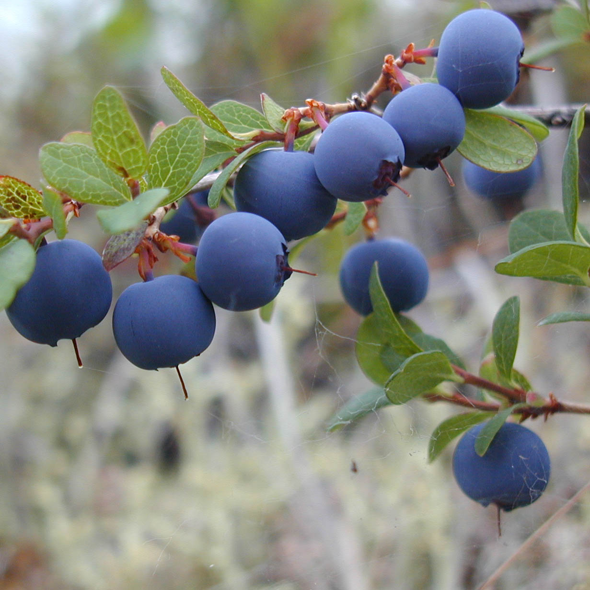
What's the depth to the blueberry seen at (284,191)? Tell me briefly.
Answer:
Looks like 0.075 m.
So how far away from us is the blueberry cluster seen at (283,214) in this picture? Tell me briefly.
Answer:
0.076 m.
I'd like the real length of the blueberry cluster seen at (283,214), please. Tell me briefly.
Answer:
Looks like 0.045 m.
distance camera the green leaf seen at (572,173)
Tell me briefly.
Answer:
I'd say 0.077 m.
